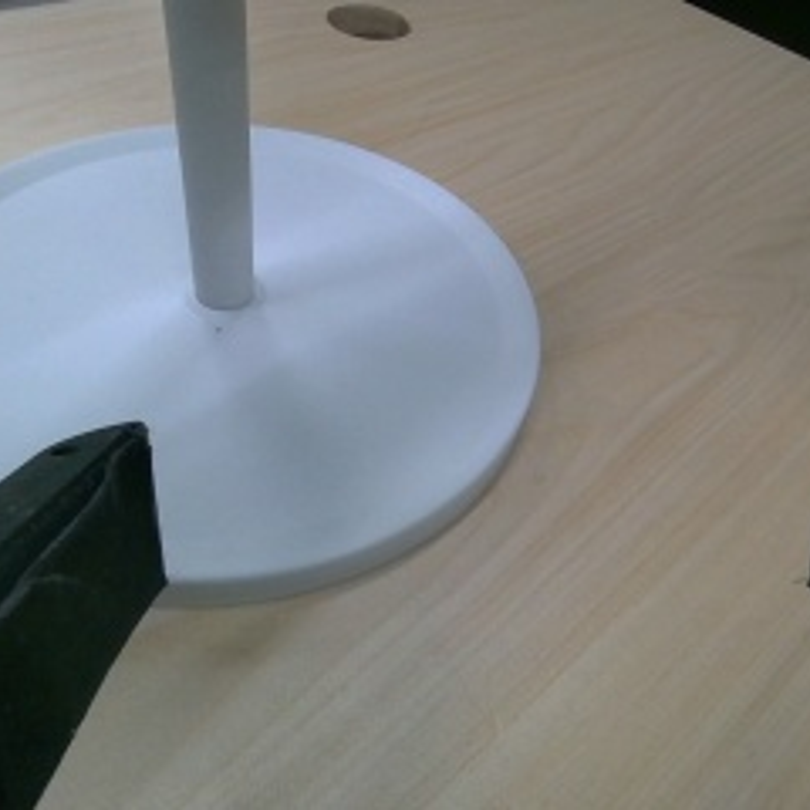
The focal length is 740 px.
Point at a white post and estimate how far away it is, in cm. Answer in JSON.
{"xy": [227, 160], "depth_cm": 19.5}
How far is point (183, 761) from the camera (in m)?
0.156
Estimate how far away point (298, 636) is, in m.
0.178
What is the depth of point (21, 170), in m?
0.264
